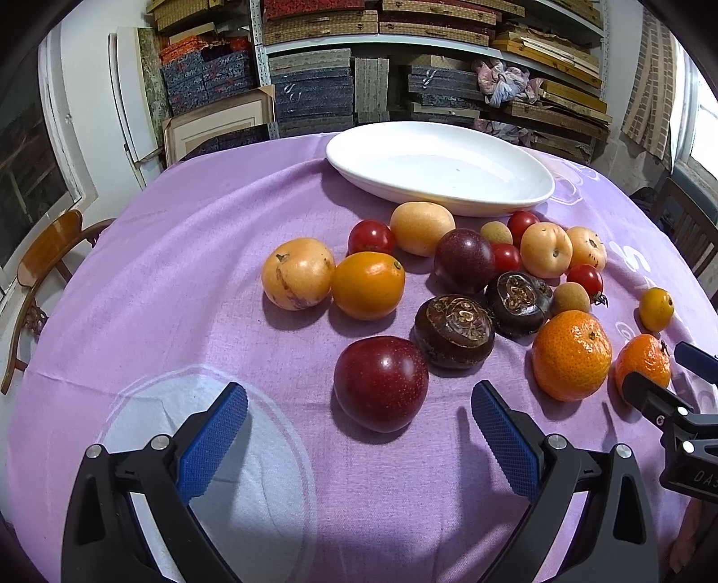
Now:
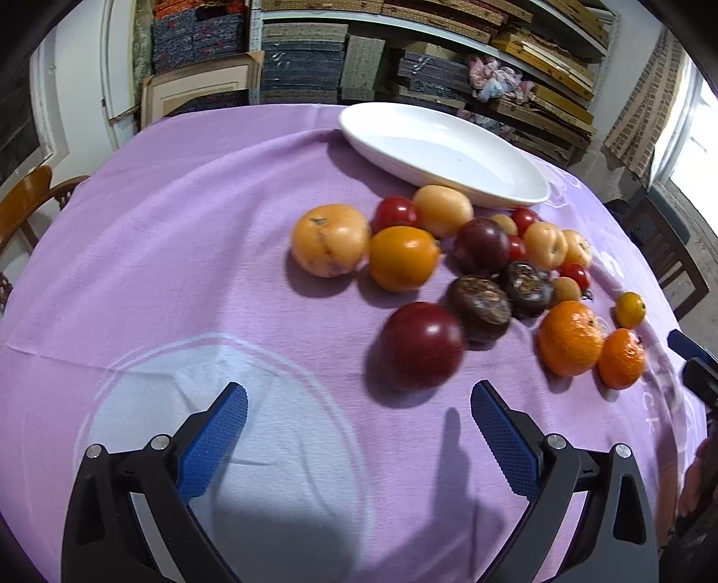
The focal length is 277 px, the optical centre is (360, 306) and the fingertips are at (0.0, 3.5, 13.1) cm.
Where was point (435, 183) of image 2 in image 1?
[415, 200]
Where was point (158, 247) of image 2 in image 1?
[163, 288]
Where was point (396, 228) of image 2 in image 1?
[359, 254]
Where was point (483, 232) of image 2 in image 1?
[458, 246]
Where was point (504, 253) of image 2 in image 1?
[486, 266]
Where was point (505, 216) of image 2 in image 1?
[498, 223]
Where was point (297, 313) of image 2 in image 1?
[269, 345]
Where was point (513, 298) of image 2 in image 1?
[500, 315]
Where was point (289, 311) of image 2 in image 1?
[263, 343]
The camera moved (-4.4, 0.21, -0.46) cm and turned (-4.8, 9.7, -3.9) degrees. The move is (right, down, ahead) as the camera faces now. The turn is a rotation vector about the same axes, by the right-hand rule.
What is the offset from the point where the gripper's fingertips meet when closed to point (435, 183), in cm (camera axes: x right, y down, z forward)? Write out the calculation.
Same point in image 1: (415, 200)
Lens distortion: noticeable, but triangulation still works here
With the camera's turn undone = (415, 200) rotated by (4.8, -9.7, 3.9) degrees = (376, 178)
Parallax in x = 376 - 435 = -59 px
Pixels from centre = 376 - 360 = 16 px
Depth = (focal length * move right - pixels from centre * move ahead) / parallax = (277 * (-4.4) - 16 * (-0.46)) / (-59) = (-1218.8 - (-7.36)) / (-59) = -1211.44 / (-59) = 20.5 cm
Right of the camera: about 6.1 cm
Down from the camera: about -10.0 cm
Offset = (right, down, depth) - fingertips = (6.1, -10.0, 20.5) - (0.0, 3.5, 13.1) = (6.1, -13.5, 7.4) cm
Between the fingers? no
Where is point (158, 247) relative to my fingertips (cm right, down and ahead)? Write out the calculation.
Same point in image 1: (163, 288)
Lens distortion: too large to triangulate
Depth by eye: about 15.7 cm
Right of the camera: about -14.6 cm
Down from the camera: about -4.2 cm
Offset = (right, down, depth) - fingertips = (-14.6, -4.2, 15.7) - (0.0, 3.5, 13.1) = (-14.6, -7.7, 2.6) cm
Between the fingers? no
